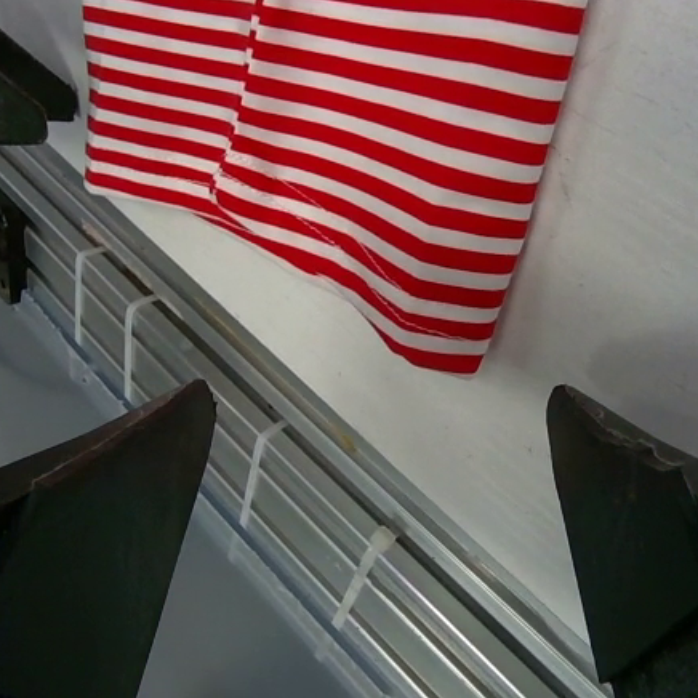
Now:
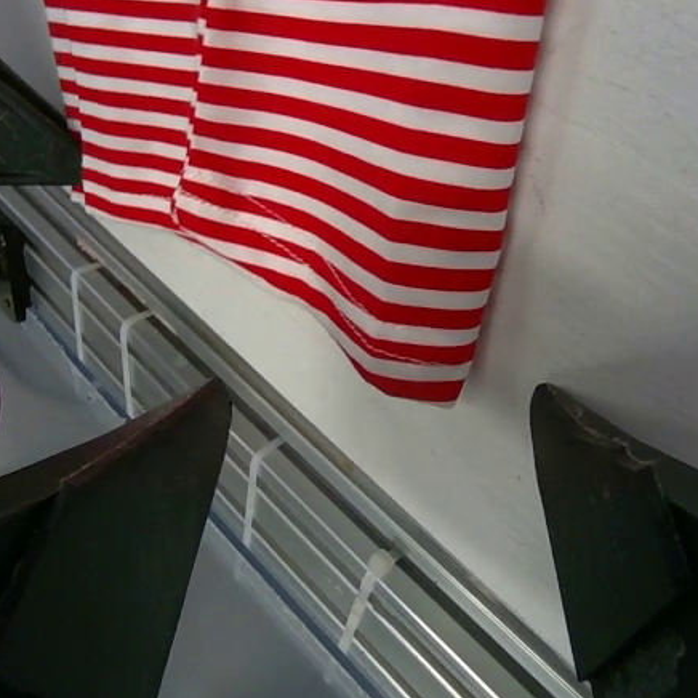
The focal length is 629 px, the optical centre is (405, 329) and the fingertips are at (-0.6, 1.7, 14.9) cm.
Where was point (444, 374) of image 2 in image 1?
[467, 348]
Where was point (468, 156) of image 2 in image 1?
[503, 152]
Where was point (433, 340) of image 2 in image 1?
[459, 316]
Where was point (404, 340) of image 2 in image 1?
[434, 315]
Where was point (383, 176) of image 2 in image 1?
[424, 167]
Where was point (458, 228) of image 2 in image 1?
[491, 216]
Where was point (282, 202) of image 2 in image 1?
[319, 189]
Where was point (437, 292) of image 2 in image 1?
[468, 273]
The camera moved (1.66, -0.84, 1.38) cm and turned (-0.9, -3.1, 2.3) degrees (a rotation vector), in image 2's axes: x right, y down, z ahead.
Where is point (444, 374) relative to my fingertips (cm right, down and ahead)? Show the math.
In image 1: (467, 348)
Lens distortion: small
Without the rotation = (467, 348) rotated by (0.9, 3.1, -2.3) degrees = (502, 335)
Disparity in x = 502 − 444 = 58 px
Pixels from centre = 502 − 405 = 97 px
Depth = (focal length × move right − pixels from centre × move ahead) / disparity = (629 × 1.66 − 97 × 1.38) / 58 = (1044.14 − 133.86) / 58 = 910.28 / 58 = 15.7 cm
Right of the camera = (x − centre x) × depth / focal length = (444 − 405) × 15.7 / 629 = 1.0 cm
Down from the camera = (y − centre y) × depth / focal length = (374 − 329) × 15.7 / 629 = 1.1 cm
Offset = (right, down, depth) − fingertips = (1.0, 1.1, 15.7) − (-0.6, 1.7, 14.9) = (1.6, -0.6, 0.8) cm
Between the fingers? maybe
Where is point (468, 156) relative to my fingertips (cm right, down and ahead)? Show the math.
In image 1: (503, 152)
Lens distortion: small
Without the rotation = (503, 152) rotated by (0.9, 3.1, -2.3) degrees = (531, 135)
Disparity in x = 531 − 468 = 63 px
Pixels from centre = 531 − 405 = 126 px
Depth = (focal length × move right − pixels from centre × move ahead) / disparity = (629 × 1.66 − 126 × 1.38) / 63 = (1044.14 − 173.88) / 63 = 870.26 / 63 = 13.8 cm
Right of the camera = (x − centre x) × depth / focal length = (468 − 405) × 13.8 / 629 = 1.4 cm
Down from the camera = (y − centre y) × depth / focal length = (156 − 329) × 13.8 / 629 = -3.8 cm
Offset = (right, down, depth) − fingertips = (1.4, -3.8, 13.8) − (-0.6, 1.7, 14.9) = (2.0, -5.5, -1.1) cm
Between the fingers? no
